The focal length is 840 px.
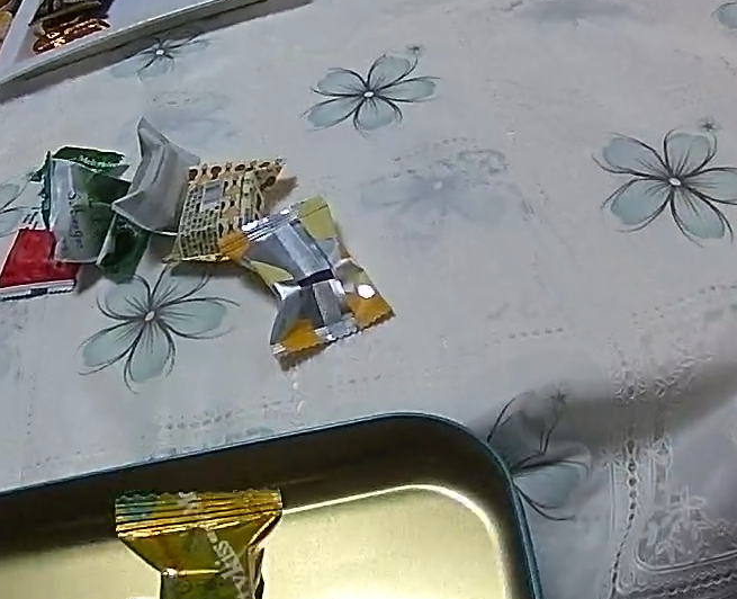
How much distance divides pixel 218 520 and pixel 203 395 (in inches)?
8.05

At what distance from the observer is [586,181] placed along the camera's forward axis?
0.383 metres

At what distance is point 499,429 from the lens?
0.306m

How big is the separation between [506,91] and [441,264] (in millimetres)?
131

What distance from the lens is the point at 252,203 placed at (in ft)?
1.324

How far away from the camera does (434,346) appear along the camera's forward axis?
336 millimetres

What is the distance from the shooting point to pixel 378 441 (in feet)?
0.910

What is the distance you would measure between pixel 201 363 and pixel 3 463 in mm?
101

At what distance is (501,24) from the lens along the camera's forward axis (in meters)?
0.493

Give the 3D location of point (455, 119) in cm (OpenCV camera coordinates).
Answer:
(4.7, -9.5, 43.6)

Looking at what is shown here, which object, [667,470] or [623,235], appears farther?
[623,235]

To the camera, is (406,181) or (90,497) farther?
(406,181)

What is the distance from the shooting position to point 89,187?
41.0cm

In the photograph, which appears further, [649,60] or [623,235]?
[649,60]

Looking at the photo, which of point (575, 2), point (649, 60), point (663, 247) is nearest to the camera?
point (663, 247)

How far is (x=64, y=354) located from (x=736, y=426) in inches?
11.72

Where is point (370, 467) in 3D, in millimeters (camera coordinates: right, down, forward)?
(1, 57, 284)

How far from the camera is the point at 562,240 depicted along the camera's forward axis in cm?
36.0

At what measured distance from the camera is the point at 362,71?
1.607 ft

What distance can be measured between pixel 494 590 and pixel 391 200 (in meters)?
0.205

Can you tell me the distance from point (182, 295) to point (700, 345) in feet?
0.754

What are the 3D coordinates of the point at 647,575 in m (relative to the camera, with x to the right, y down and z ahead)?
(0.101, 0.093, 0.273)

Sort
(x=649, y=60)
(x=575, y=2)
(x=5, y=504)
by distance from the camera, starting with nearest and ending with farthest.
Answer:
1. (x=5, y=504)
2. (x=649, y=60)
3. (x=575, y=2)
